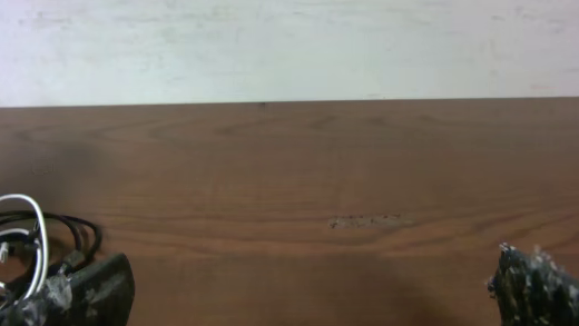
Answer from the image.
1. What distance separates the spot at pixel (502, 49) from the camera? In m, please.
~0.553m.
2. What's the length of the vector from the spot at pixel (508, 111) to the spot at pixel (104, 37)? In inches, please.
~25.6in.
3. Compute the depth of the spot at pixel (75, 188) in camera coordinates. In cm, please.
~43.3cm.
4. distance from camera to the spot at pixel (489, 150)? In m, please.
~0.457m.
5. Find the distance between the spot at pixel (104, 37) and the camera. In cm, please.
~57.8cm.
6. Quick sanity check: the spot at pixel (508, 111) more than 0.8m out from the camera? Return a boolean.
False
